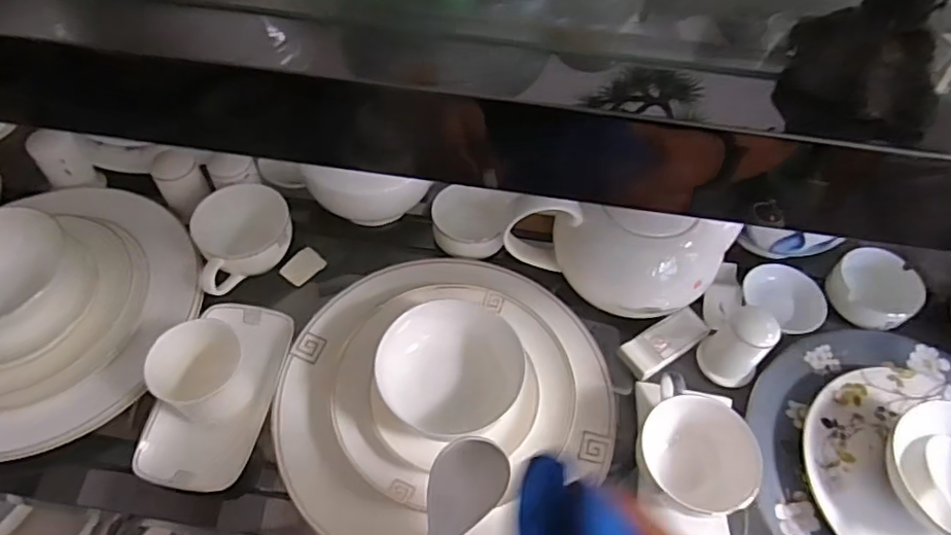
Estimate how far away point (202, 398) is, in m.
0.48
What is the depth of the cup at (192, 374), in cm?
47.6
